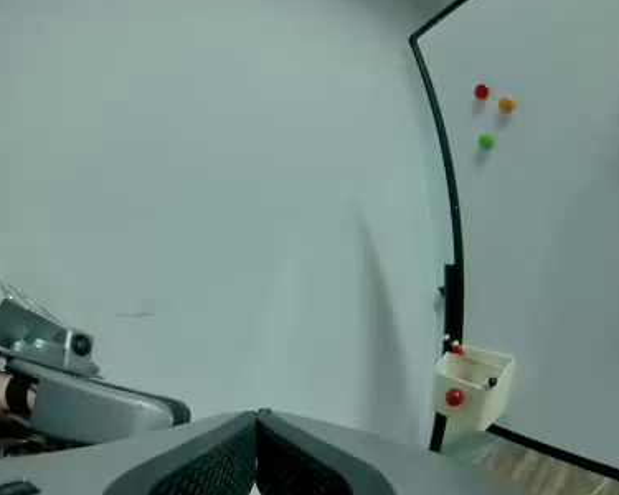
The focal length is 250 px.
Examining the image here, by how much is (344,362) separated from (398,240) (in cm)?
52.9

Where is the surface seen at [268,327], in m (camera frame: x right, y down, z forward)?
(-0.116, 0.231, 0.686)

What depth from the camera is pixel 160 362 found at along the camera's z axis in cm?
51.7

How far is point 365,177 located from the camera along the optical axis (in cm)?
96.4

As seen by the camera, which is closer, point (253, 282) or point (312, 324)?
point (253, 282)

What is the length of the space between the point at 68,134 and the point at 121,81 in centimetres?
22.4

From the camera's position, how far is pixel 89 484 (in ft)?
0.09

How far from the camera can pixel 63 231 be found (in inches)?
17.25

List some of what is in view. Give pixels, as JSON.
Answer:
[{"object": "small white tray", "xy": [472, 381]}]

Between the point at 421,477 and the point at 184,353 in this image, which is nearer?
the point at 421,477

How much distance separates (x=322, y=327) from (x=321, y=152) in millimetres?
593

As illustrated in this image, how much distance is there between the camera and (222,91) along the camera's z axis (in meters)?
0.71

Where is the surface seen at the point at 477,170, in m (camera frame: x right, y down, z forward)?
(0.321, -0.150, 0.445)

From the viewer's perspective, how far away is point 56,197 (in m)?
0.44

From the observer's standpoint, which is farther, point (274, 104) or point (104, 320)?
point (274, 104)

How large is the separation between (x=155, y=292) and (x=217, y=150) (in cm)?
43.4

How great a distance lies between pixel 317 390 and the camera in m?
0.75

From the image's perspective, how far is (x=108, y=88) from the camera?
53.1 cm
